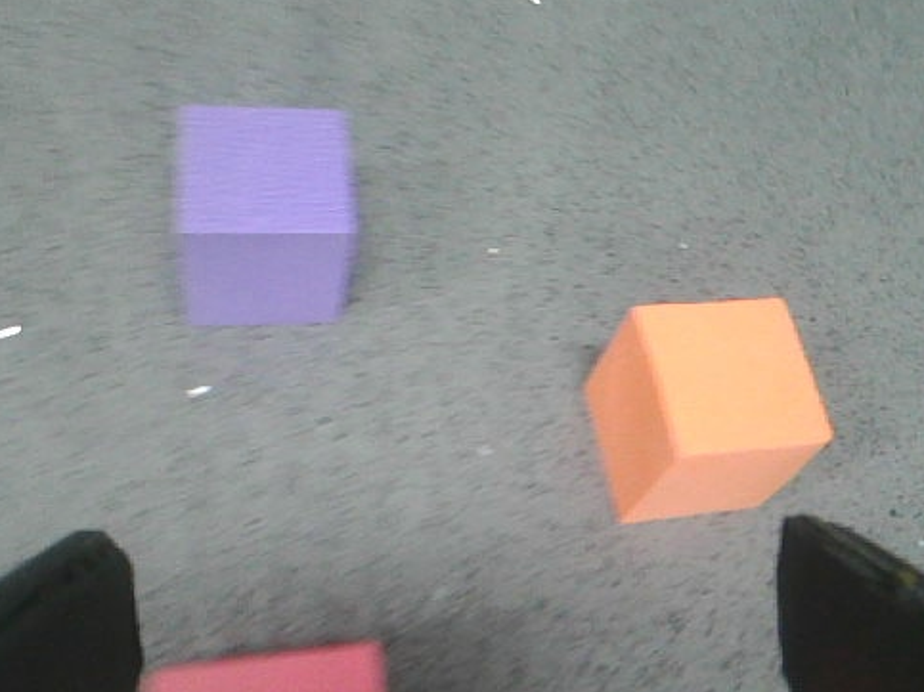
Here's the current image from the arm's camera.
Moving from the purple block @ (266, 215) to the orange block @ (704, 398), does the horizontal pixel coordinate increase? Yes.
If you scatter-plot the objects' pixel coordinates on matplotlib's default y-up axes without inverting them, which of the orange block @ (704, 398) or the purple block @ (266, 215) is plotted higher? The orange block.
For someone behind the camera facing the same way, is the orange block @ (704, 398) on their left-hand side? No.
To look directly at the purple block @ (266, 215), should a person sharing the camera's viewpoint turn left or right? Left.
